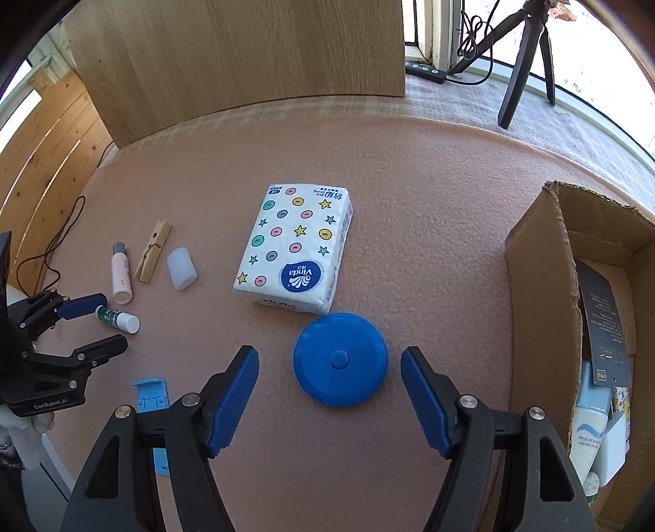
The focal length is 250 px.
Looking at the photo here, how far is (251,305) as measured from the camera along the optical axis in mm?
157

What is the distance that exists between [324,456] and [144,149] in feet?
1.54

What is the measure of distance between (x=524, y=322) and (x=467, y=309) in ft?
0.12

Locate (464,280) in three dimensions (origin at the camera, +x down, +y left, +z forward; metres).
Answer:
(-0.002, -0.083, 0.139)

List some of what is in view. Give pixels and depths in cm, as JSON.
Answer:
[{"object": "blue disc", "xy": [341, 364], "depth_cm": 12.4}, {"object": "cardboard box", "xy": [540, 287], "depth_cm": 9.1}]

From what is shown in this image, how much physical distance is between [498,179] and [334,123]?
0.16 m

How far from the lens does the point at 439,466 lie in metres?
0.10

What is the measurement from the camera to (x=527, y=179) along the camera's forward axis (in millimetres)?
154

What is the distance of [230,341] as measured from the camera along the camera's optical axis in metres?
0.15

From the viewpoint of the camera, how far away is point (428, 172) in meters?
0.17

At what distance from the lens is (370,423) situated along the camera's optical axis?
0.12 metres

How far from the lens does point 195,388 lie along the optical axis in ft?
0.47

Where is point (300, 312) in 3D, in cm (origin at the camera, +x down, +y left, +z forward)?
(1.7, 1.7, 15.0)

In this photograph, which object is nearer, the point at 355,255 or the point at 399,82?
the point at 355,255

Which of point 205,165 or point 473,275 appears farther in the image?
point 205,165

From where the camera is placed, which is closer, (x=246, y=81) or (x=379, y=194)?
(x=379, y=194)

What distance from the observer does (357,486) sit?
0.11 m

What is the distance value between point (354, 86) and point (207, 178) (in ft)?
0.62
